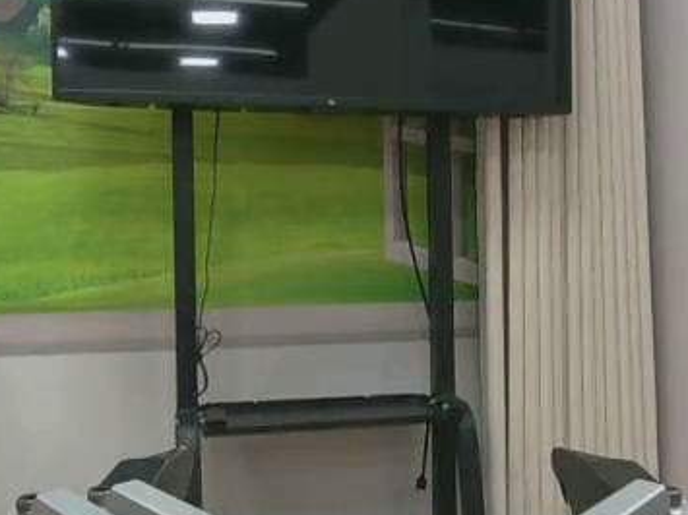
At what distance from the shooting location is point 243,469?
159.7 cm

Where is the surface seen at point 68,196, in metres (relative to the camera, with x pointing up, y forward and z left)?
(0.124, 1.542, 0.560)

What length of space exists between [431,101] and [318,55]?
8.95 inches

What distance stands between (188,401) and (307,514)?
1.315ft

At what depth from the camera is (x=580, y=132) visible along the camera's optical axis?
1.600 metres

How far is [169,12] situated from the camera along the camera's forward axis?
52.27 inches

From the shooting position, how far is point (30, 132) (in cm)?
153.0

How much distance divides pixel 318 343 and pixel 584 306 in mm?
566

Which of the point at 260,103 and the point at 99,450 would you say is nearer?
the point at 260,103

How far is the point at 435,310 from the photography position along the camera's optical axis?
5.146ft

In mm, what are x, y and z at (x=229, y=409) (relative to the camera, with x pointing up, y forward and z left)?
(-299, 1475, 224)

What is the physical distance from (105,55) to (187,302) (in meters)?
0.468

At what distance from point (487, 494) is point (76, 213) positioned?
1.032 meters

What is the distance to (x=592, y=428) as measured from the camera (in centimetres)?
158.2

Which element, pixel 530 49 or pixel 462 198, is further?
pixel 462 198

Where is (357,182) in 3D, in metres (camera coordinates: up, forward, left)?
(0.160, 1.654, -0.029)

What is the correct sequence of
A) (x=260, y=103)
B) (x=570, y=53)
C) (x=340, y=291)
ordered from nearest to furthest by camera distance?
1. (x=260, y=103)
2. (x=570, y=53)
3. (x=340, y=291)

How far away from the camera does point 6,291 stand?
1.516 metres

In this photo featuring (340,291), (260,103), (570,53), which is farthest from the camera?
(340,291)

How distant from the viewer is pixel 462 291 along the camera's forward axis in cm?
169.5

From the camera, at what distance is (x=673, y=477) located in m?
1.478

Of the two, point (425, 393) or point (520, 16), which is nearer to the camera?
point (520, 16)

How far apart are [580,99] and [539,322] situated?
0.475m
